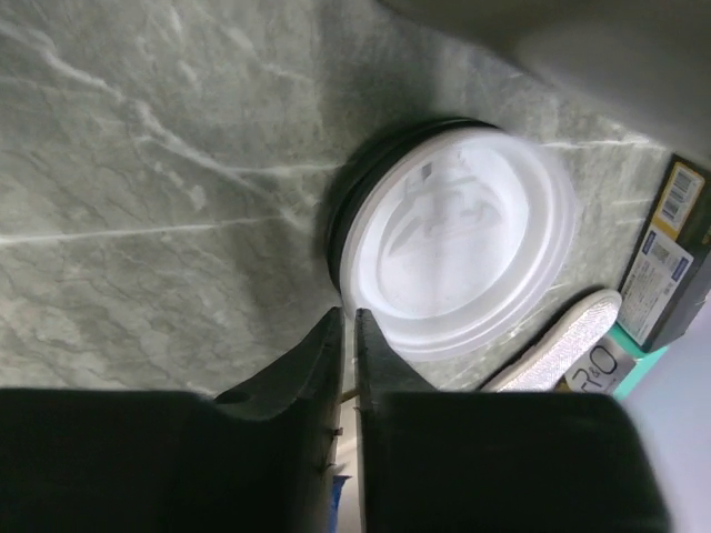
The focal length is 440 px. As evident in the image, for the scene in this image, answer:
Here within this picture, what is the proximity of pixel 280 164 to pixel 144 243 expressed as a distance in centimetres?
5.2

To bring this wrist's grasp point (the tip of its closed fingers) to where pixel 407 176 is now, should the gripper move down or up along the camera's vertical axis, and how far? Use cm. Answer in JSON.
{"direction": "up", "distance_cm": 5.0}

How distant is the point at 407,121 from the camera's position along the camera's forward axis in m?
0.161

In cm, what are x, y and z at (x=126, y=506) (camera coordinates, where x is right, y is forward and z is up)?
(-1.6, 2.9, -1.6)

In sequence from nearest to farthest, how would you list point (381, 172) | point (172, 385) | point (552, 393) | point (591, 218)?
point (552, 393)
point (381, 172)
point (172, 385)
point (591, 218)

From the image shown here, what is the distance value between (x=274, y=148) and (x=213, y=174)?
0.021 meters

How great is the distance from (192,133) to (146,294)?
64 mm

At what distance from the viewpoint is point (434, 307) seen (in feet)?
0.681

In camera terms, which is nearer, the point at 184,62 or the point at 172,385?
the point at 184,62

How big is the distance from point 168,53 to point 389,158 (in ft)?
0.248

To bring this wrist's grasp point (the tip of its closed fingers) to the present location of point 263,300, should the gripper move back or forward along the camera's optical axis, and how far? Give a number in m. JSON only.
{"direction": "forward", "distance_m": 0.037}

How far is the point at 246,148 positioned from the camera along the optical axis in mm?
139

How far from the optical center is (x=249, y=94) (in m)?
0.129

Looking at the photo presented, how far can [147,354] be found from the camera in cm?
17.6

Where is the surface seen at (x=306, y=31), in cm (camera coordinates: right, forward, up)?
(-1.7, 12.4, 6.7)

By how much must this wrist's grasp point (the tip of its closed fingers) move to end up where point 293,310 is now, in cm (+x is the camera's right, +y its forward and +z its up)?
(-2.6, 5.0, -0.3)

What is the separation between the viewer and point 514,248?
20.5 cm

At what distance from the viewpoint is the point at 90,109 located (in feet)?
0.369

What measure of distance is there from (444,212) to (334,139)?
0.178 feet

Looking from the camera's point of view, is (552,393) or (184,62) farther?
(184,62)

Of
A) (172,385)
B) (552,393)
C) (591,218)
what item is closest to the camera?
(552,393)

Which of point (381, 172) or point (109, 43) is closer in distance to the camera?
point (109, 43)

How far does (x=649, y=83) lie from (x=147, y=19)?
0.109 meters

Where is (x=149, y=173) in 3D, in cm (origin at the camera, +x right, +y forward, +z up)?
(-6.4, 13.0, 2.7)

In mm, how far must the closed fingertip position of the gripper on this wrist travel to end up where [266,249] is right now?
45

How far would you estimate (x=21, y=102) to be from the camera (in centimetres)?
10.5

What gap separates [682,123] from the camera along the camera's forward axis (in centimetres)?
6.3
